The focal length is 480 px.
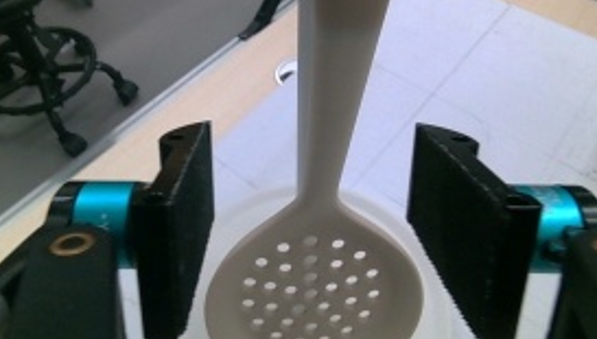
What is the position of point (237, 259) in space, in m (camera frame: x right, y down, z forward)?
(-0.028, 0.040, 0.216)

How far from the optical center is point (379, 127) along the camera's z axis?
469mm

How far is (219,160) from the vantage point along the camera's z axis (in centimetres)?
43.9

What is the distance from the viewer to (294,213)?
0.203m

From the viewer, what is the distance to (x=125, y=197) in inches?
3.09

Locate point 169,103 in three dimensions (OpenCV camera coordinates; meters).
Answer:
(-0.138, -0.070, 0.495)

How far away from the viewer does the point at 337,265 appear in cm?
23.0

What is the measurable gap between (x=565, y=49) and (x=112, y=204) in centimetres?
58.4

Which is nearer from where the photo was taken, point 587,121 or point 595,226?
point 595,226

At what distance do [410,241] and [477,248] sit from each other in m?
0.316

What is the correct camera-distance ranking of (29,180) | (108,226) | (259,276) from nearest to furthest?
1. (108,226)
2. (259,276)
3. (29,180)

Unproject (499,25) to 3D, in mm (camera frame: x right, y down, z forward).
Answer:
(235, -170, 563)

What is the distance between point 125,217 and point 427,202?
6.4 cm

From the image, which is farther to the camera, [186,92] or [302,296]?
[186,92]

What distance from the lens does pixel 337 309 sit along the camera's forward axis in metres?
0.241

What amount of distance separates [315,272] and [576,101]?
1.314 feet

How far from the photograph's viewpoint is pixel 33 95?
1301 mm

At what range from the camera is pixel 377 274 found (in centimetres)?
23.1

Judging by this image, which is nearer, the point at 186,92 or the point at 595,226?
the point at 595,226

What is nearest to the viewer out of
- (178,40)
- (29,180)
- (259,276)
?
(259,276)

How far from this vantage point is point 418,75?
51.2 cm

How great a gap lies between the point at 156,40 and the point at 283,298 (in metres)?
1.412

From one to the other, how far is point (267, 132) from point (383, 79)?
0.142 m
